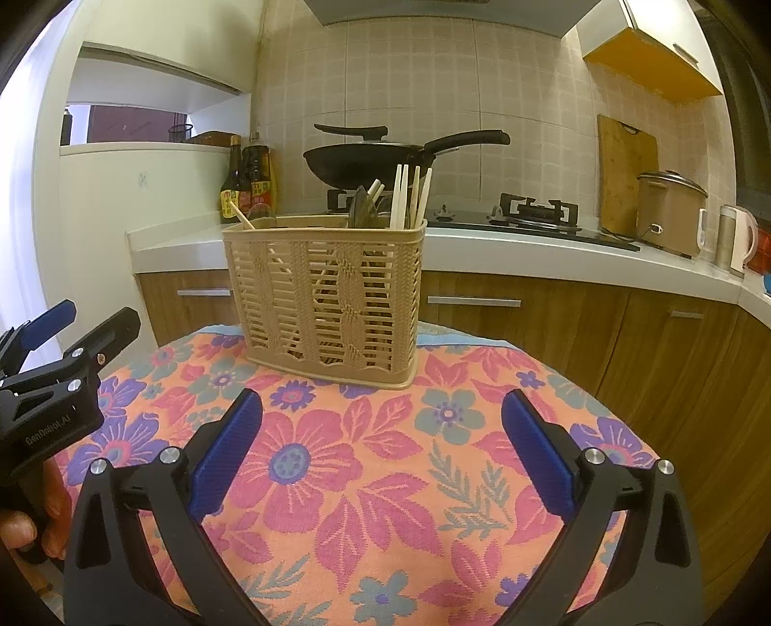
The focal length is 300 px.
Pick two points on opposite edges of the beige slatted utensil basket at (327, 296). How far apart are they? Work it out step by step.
Physical size ~ 16.2 cm
Edge pixels: (315, 377), (325, 215)
Size in pixels = sqrt((325 - 315)**2 + (377 - 215)**2) = 162 px
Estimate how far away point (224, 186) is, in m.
0.724
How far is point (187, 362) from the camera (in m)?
0.289
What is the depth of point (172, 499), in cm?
4.4
